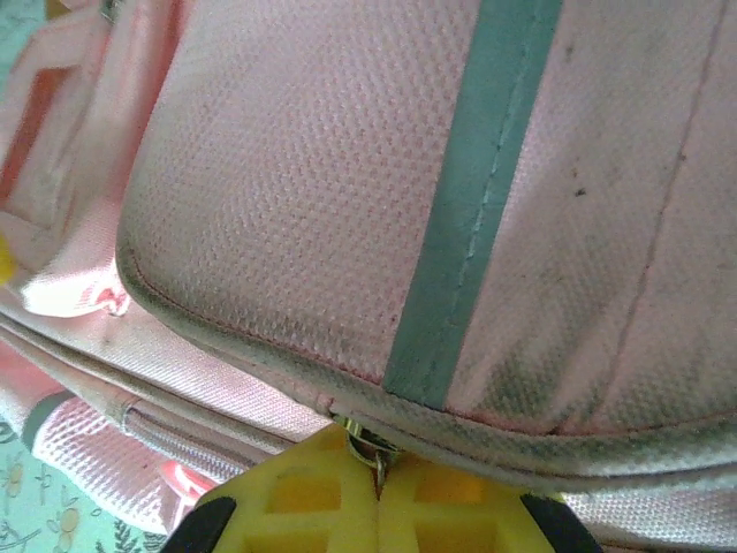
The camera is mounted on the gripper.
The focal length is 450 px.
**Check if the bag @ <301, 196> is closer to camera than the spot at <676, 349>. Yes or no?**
No.

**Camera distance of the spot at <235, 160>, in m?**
I'd estimate 0.099 m.

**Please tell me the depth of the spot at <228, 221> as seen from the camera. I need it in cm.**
It's 9.7 cm away.

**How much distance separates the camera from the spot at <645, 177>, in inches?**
That's 3.0 in.

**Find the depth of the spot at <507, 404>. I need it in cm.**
It's roughly 7.3 cm from the lens.

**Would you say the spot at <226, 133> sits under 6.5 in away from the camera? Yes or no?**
Yes.

